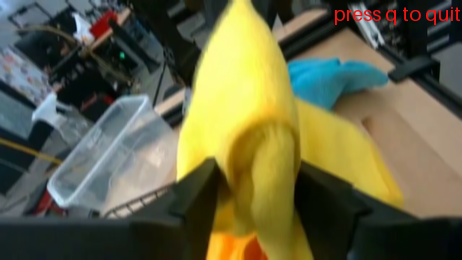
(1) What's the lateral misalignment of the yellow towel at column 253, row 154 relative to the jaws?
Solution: left: 0.3 cm
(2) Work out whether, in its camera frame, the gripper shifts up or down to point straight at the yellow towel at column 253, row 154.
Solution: up
